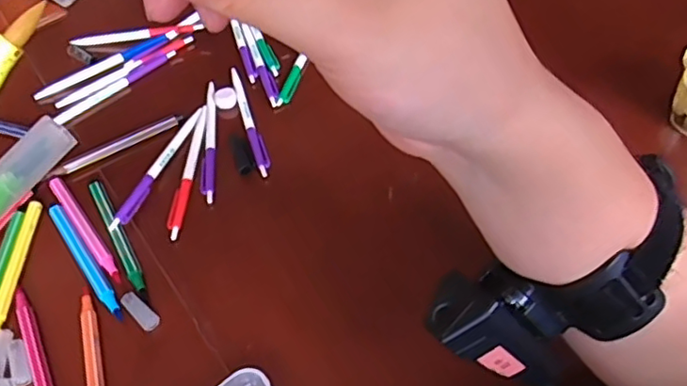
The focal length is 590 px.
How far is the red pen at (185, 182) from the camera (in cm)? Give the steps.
Edges: (205, 106), (172, 241)
Actual size across the view ≈ 11.3 cm
Apparent size = √((205 - 172)² + (241 - 106)²) = 139 px
Depth = focal length × actual size / apparent size = 590 × 11.3 / 139 = 48.0 cm
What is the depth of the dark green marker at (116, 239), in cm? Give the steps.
Edges: (92, 180), (147, 301)
Actual size across the view ≈ 9.9 cm
Apparent size = √((147 - 92)² + (301 - 180)²) = 133 px
Depth = focal length × actual size / apparent size = 590 × 9.9 / 133 = 43.9 cm
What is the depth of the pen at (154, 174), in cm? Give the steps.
Edges: (202, 107), (113, 230)
Actual size across the view ≈ 12.4 cm
Apparent size = √((202 - 113)² + (230 - 107)²) = 152 px
Depth = focal length × actual size / apparent size = 590 × 12.4 / 152 = 48.1 cm
